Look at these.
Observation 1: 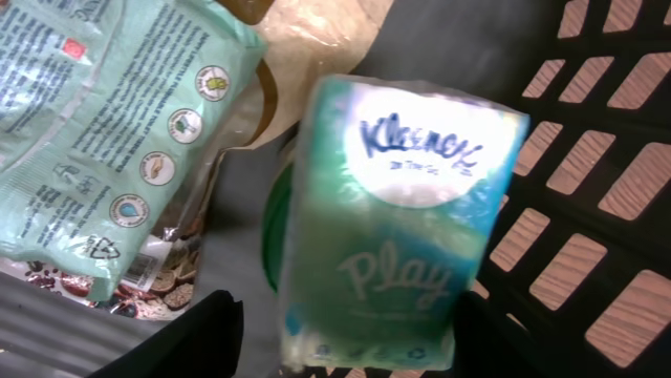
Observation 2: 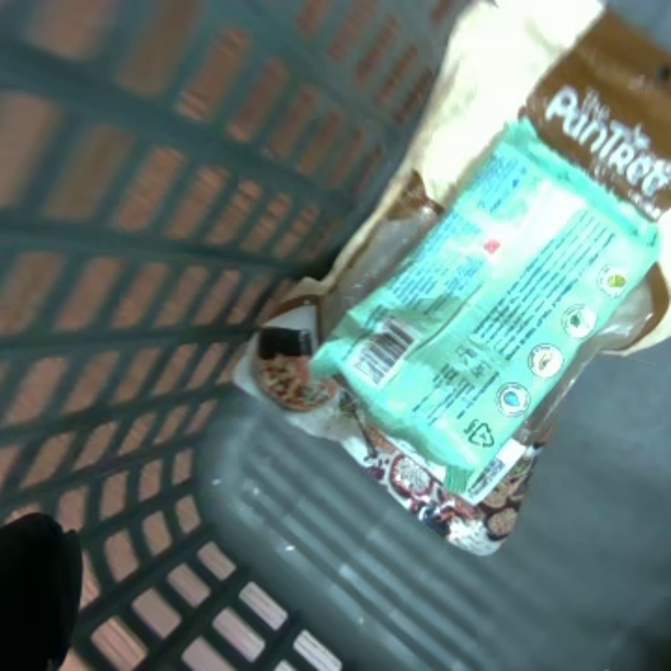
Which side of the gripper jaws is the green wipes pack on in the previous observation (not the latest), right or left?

left

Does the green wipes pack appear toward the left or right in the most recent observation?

right

